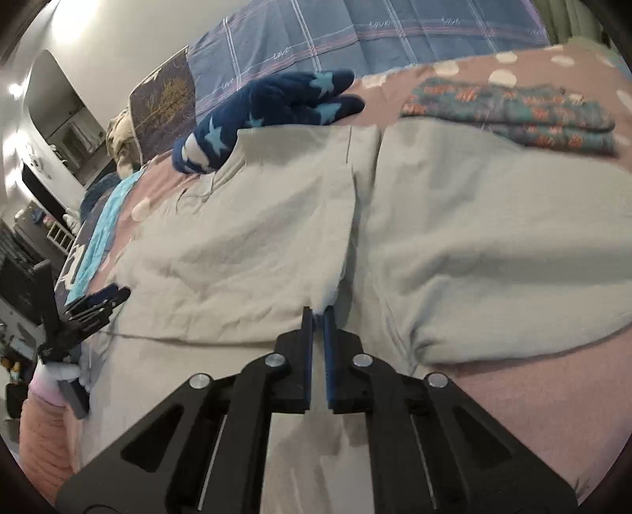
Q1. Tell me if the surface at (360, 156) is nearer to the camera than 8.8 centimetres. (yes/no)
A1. No.

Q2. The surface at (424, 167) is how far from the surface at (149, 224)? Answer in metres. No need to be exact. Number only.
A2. 0.39

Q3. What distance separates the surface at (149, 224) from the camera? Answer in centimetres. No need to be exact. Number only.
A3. 32

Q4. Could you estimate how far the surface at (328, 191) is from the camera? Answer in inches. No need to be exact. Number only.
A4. 7

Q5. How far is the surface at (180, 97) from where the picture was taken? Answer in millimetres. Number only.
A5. 809

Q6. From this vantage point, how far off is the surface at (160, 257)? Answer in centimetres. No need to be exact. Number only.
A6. 23

